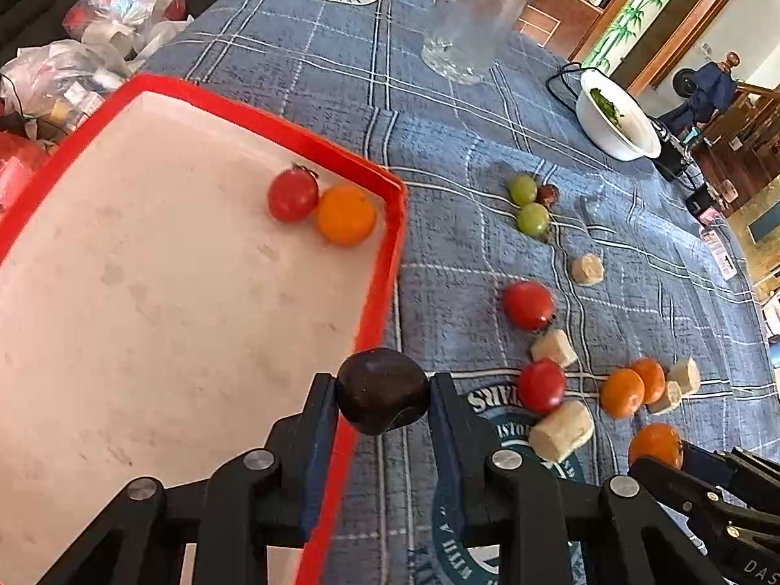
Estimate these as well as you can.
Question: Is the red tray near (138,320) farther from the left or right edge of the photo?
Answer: right

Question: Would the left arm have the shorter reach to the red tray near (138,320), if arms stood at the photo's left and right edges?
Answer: yes

